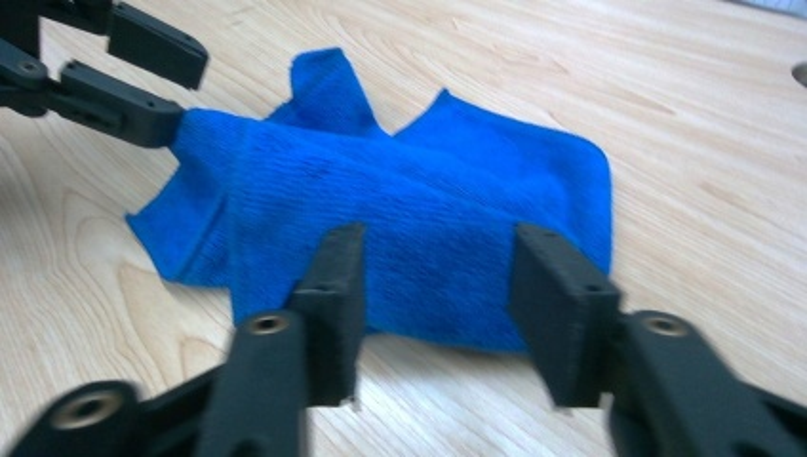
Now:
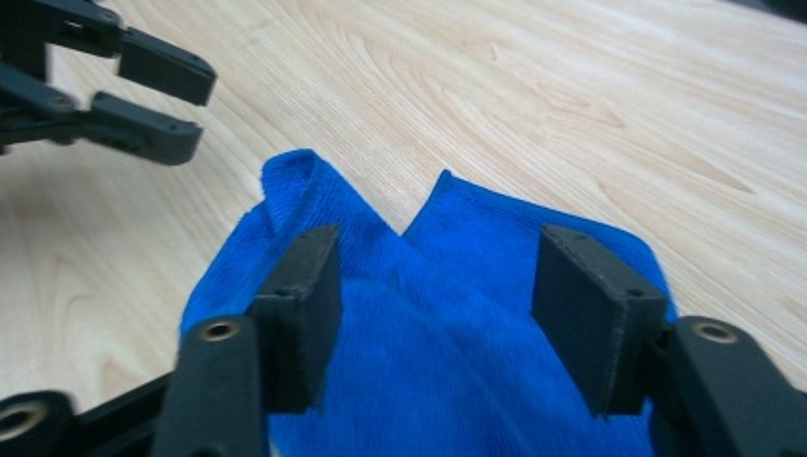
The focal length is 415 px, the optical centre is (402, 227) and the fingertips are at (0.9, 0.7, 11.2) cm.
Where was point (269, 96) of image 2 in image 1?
[255, 62]
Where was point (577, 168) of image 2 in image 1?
[530, 103]
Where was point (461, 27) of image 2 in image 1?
[425, 7]
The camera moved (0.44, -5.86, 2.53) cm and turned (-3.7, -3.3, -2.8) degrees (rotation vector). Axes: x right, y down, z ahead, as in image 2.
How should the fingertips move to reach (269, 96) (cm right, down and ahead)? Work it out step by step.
Match in image 1: (255, 62)
Lens distortion: small
Without the rotation = (255, 62) rotated by (3.7, 3.3, 2.8) degrees = (287, 27)
Disparity in y = 27 - 96 = -69 px
Pixels from centre = 27 - 227 = -200 px
Depth = (focal length × move down - pixels from centre × move ahead) / disparity = (415 × (-5.86) - (-200) × 2.53) / (-69) = (-2431.9 - (-506)) / (-69) = -1925.9 / (-69) = 27.9 cm
Right of the camera ≈ -9.0 cm
Down from the camera ≈ -8.9 cm
Offset = (right, down, depth) - fingertips = (-9.0, -8.9, 27.9) - (0.9, 0.7, 11.2) = (-9.9, -9.6, 16.7) cm
Is that point where the fingertips would close? no
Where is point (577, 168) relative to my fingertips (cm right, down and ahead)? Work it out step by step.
Match in image 1: (530, 103)
Lens distortion: small
Without the rotation = (530, 103) rotated by (3.7, 3.3, 2.8) degrees = (567, 78)
Disparity in y = 78 - 168 = -90 px
Pixels from centre = 78 - 227 = -149 px
Depth = (focal length × move down - pixels from centre × move ahead) / disparity = (415 × (-5.86) - (-149) × 2.53) / (-90) = (-2431.9 - (-376.97)) / (-90) = -2054.93 / (-90) = 22.8 cm
Right of the camera = (x - centre x) × depth / focal length = (577 - 402) × 22.8 / 415 = 9.6 cm
Down from the camera = (y - centre y) × depth / focal length = (168 - 227) × 22.8 / 415 = -3.2 cm
Offset = (right, down, depth) - fingertips = (9.6, -3.2, 22.8) - (0.9, 0.7, 11.2) = (8.7, -3.9, 11.6) cm
Is that point where the fingertips would close? no
